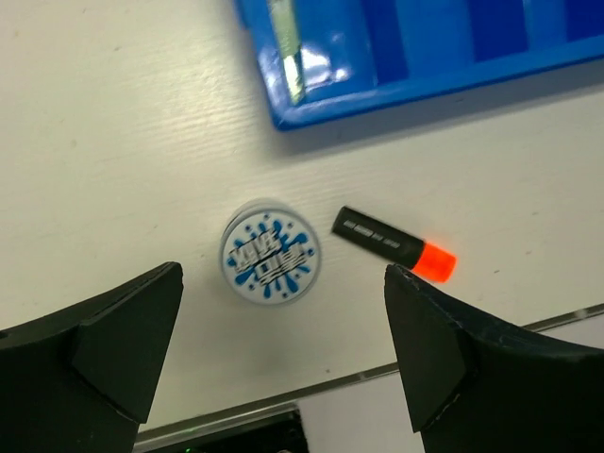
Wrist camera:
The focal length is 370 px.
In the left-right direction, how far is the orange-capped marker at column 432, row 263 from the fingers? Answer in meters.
0.116 meters to the right.

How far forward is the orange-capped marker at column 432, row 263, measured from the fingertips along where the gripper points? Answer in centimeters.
Around 8.8 centimeters.

